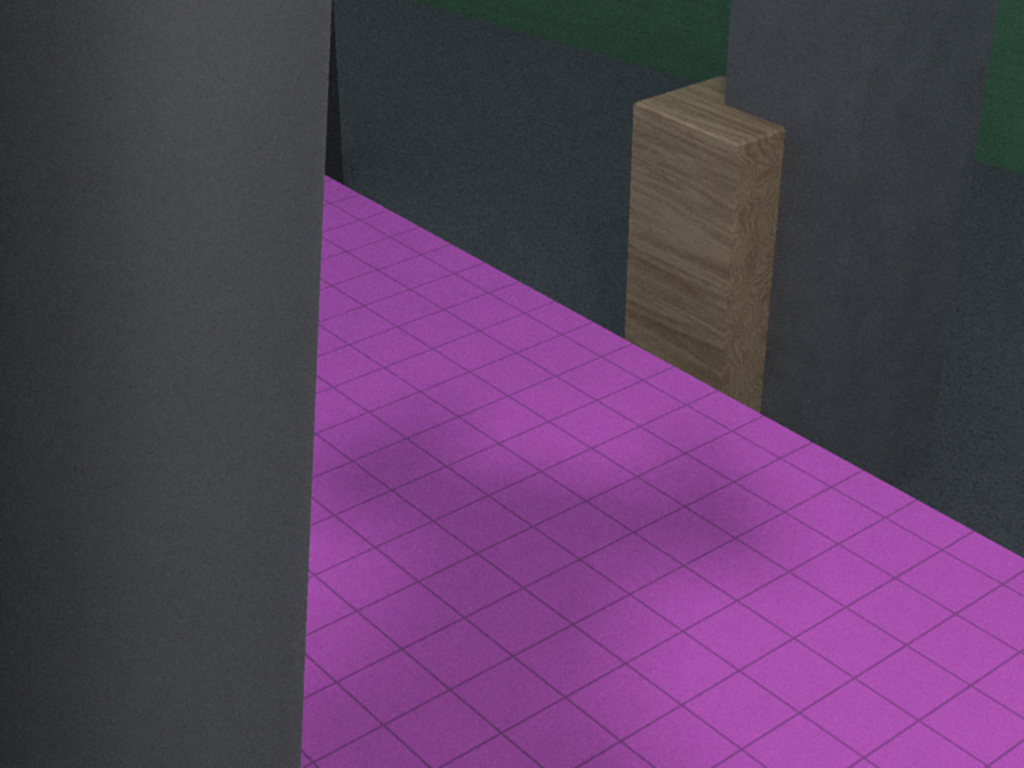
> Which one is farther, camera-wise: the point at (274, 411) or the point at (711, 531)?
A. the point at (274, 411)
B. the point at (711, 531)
B
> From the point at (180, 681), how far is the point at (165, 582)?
1.8 centimetres
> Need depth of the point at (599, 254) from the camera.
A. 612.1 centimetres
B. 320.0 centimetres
B
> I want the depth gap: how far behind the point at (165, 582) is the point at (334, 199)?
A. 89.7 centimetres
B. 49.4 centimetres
A
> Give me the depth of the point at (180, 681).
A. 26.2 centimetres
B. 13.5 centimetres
A
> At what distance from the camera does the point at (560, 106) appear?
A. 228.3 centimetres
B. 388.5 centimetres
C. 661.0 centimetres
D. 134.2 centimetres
B
